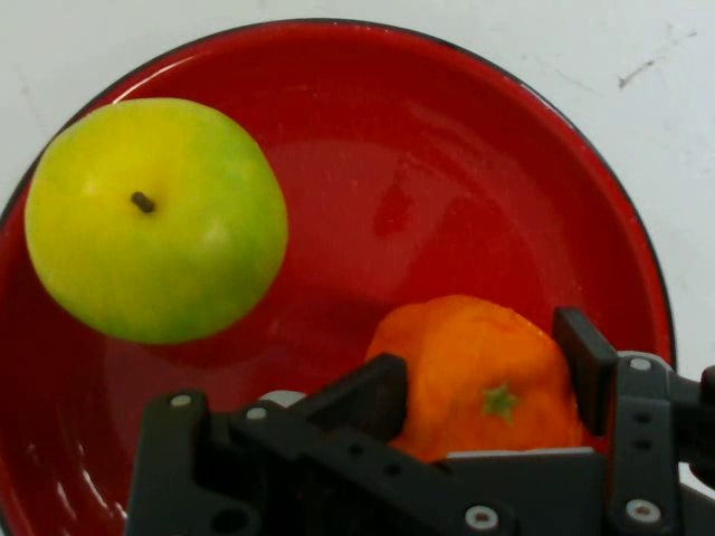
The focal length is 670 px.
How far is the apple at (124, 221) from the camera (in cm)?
19.2
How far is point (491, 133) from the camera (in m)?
0.253
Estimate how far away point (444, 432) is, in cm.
16.2
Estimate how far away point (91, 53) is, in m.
0.271
